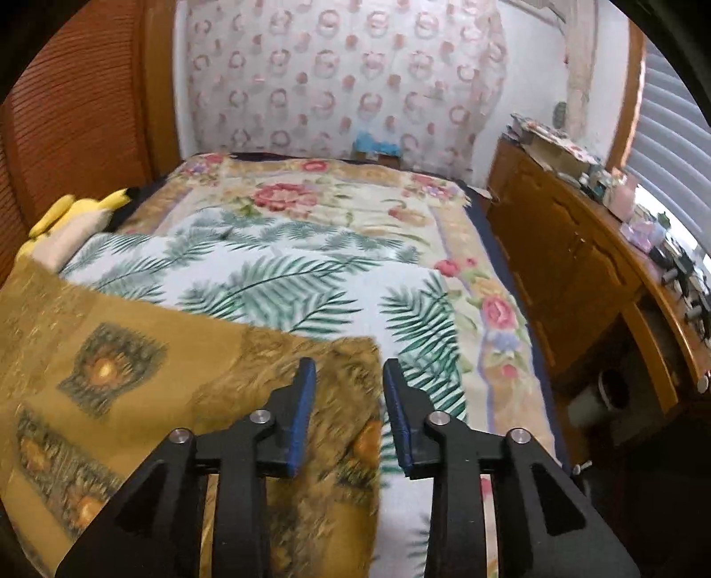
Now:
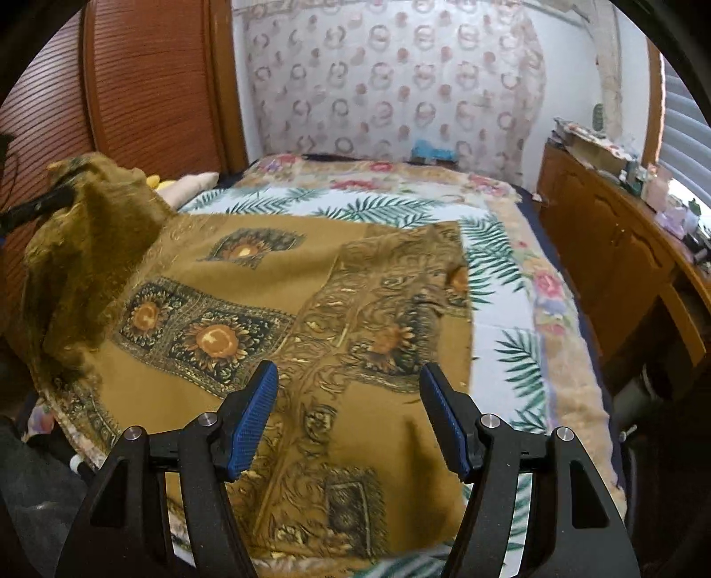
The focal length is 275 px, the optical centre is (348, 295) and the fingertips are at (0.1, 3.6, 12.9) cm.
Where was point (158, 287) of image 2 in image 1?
[35, 425]
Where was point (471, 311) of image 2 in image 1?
[379, 495]
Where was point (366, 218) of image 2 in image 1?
[251, 305]
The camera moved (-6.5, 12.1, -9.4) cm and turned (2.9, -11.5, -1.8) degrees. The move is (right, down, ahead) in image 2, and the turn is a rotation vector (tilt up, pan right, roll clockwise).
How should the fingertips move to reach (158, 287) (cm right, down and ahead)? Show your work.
In image 1: (35, 425)
Lens distortion: too large to triangulate
Depth ≈ 23.2 cm
Right of the camera ≈ -19.4 cm
Down from the camera ≈ -0.8 cm
From the fingertips = (right, down, depth) - fingertips = (-19.4, -0.8, 23.2) - (0.1, 3.6, 12.9) = (-19.5, -4.4, 10.3) cm
Would closing now pinch that exact spot? no
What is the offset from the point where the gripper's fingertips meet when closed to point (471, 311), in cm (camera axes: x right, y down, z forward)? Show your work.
In image 1: (379, 495)
Lens distortion: too large to triangulate
Depth ≈ 22.1 cm
Right of the camera ≈ 10.7 cm
Down from the camera ≈ 1.4 cm
From the fingertips = (right, down, depth) - fingertips = (10.7, 1.4, 22.1) - (0.1, 3.6, 12.9) = (10.6, -2.2, 9.2) cm
Would closing now pinch that exact spot? no
